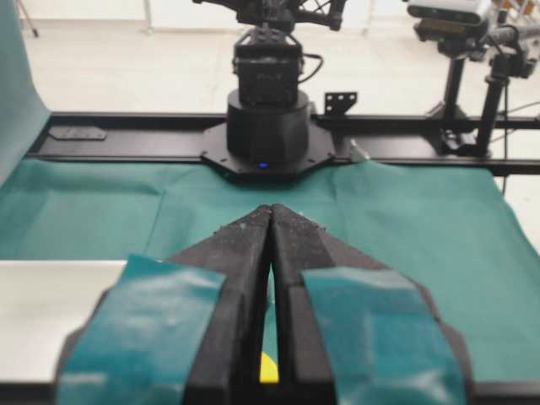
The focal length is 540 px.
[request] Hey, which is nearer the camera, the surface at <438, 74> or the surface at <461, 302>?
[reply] surface at <461, 302>
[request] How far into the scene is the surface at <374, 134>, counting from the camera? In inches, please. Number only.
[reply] 36.1
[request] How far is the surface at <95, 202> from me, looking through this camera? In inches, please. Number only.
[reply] 28.4
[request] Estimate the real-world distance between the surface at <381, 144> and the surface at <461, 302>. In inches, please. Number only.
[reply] 15.1
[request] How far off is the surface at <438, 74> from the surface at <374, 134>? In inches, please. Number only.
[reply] 102.7
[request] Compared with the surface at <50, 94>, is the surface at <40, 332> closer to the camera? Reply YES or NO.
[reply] YES
